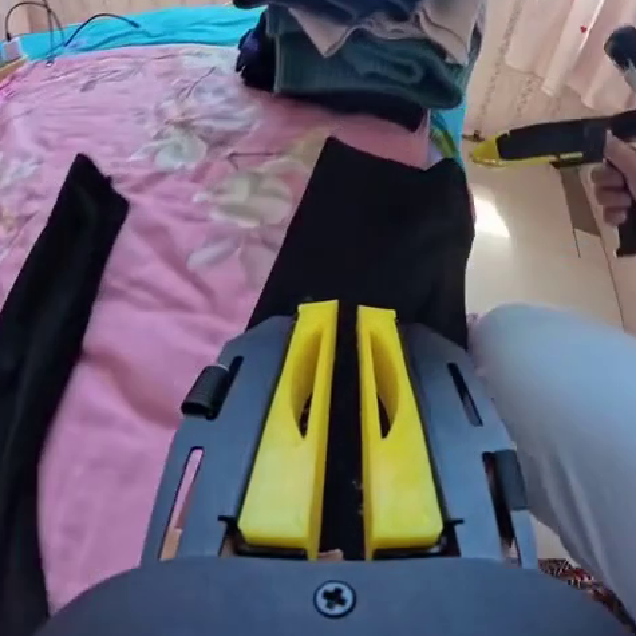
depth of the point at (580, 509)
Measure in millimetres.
Looks like 239 mm.
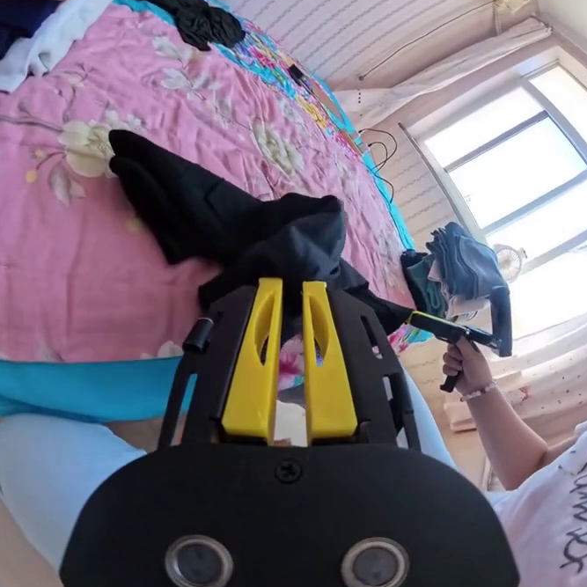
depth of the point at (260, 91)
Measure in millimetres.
Looks like 610 mm.
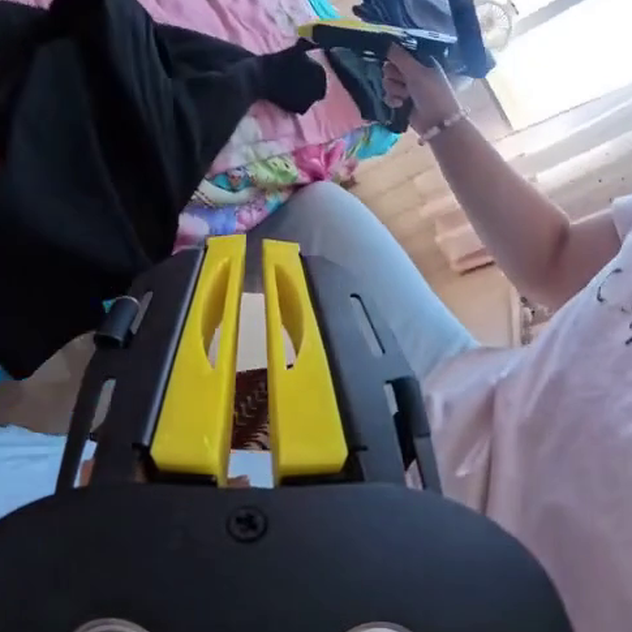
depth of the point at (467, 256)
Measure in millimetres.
Looks like 1848 mm.
